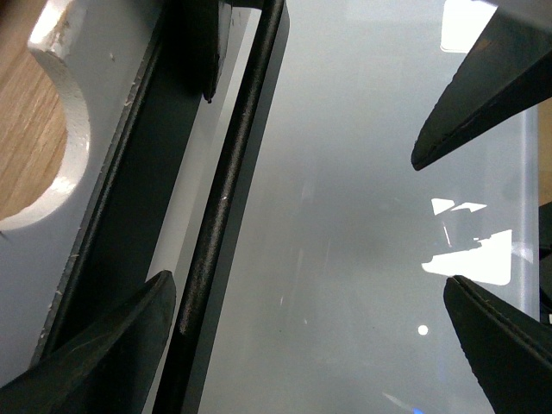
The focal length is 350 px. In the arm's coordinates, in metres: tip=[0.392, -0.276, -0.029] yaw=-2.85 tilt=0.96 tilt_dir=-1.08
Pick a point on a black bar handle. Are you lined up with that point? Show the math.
Black bar handle: pixel (234, 172)
Going straight down, the gripper lands at: (344, 328)
Error right in the image ≈ -0.015 m
Error up in the image ≈ 0.026 m
Image right, in the arm's axes = (cos(yaw), sin(yaw)) = (cos(-2.85), sin(-2.85)) = (-0.958, -0.287)
Image up, in the arm's axes = (-sin(yaw), cos(yaw)) = (0.287, -0.958)
Move = error right * image right + error up * image up = -0.015 * (-0.958, -0.287) + 0.026 * (0.287, -0.958) = (0.022, -0.021) m
New position = tip + move = (0.392, -0.276) + (0.022, -0.021) = (0.414, -0.297) m
Length of the move = sqrt(0.022^2 + (-0.021)^2) = 0.030 m
Lined up (within 0.02 m)? 0.030 >= 0.02, so no
